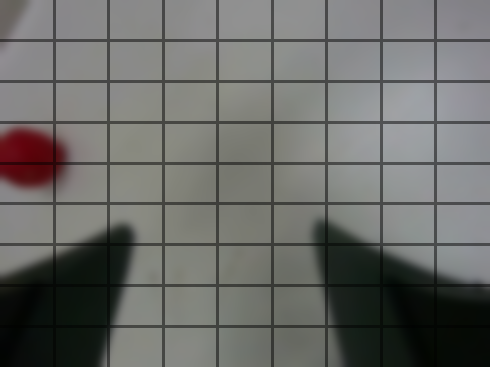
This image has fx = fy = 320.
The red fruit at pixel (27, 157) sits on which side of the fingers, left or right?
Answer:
Relative to the end effector, the red fruit at pixel (27, 157) falls on the left.
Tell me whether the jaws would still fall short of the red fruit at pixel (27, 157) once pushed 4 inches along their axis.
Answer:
yep
